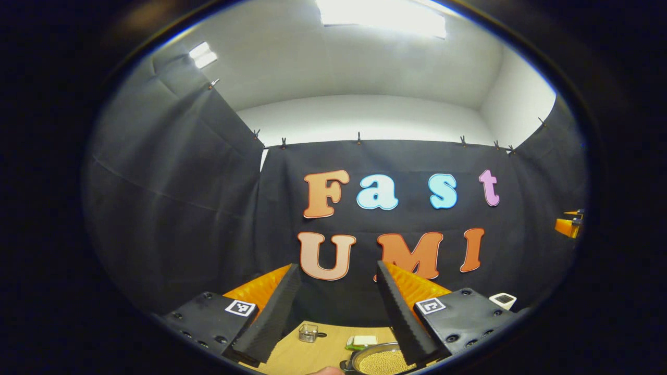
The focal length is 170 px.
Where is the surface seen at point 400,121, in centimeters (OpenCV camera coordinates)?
(90.5, -103.4, 193.2)

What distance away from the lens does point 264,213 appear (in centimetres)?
98.1

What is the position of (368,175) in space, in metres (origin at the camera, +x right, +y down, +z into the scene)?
(0.205, -0.091, 0.950)

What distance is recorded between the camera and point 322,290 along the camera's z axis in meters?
0.725

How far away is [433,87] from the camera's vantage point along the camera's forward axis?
1607 mm

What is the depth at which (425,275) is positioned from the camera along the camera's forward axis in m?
0.637

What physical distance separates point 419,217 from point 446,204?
0.189m

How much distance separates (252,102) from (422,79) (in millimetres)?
2678

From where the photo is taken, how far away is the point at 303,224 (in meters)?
0.923

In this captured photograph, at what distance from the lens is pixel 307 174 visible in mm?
1038

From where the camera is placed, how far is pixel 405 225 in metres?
0.765

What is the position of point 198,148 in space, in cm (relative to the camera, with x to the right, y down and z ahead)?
(-64.2, -21.9, 58.0)

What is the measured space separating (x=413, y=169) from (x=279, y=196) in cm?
84.8

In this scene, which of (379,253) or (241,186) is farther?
(241,186)

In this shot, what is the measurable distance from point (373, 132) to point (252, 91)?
197.4 centimetres

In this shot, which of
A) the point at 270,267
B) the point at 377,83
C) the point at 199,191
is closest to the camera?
the point at 199,191

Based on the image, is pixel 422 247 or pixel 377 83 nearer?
pixel 422 247

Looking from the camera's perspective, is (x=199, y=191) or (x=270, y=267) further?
(x=270, y=267)

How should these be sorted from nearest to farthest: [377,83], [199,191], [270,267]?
[199,191] → [270,267] → [377,83]

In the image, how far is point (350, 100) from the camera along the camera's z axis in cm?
208.2

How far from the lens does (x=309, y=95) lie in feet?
7.214

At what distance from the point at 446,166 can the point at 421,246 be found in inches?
22.20

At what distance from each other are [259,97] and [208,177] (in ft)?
7.451
